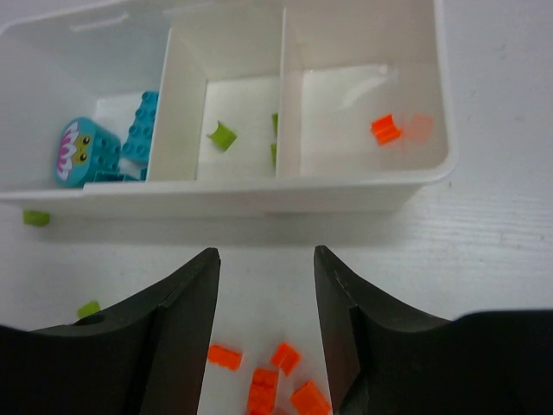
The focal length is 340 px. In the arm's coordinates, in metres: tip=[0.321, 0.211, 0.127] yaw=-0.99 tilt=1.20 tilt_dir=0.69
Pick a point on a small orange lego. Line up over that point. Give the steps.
Small orange lego: pixel (285, 358)
Going straight down, the gripper lands at: (310, 279)
Error right in the picture ≈ -0.019 m
Error up in the picture ≈ -0.052 m
Picture right, in the arm's axes = (cos(yaw), sin(yaw)) = (cos(-0.99), sin(-0.99)) = (0.549, -0.836)
Picture up, in the arm's axes = (-sin(yaw), cos(yaw)) = (0.836, 0.549)
Move = error right · picture right + error up · picture up = -0.019 · (0.549, -0.836) + (-0.052) · (0.836, 0.549) = (-0.054, -0.013) m
New position = tip + move = (0.321, 0.211) + (-0.054, -0.013) = (0.267, 0.198) m
Length of the move = √((-0.054)² + (-0.013)²) = 0.056 m
Lined up before moving (within 0.02 m)? 0.056 ≥ 0.02, so no
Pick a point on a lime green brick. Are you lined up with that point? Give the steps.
Lime green brick: pixel (33, 218)
Going straight down, the gripper lands at: (310, 279)
Error right in the picture ≈ -0.249 m
Error up in the picture ≈ 0.062 m
Picture right, in the arm's axes = (cos(yaw), sin(yaw)) = (cos(-0.99), sin(-0.99)) = (0.549, -0.836)
Picture up, in the arm's axes = (-sin(yaw), cos(yaw)) = (0.836, 0.549)
Move = error right · picture right + error up · picture up = -0.249 · (0.549, -0.836) + 0.062 · (0.836, 0.549) = (-0.085, 0.242) m
New position = tip + move = (0.321, 0.211) + (-0.085, 0.242) = (0.236, 0.453) m
Length of the move = √((-0.085)² + 0.242²) = 0.256 m
Lined up (within 0.02 m)? 0.256 ≥ 0.02, so no
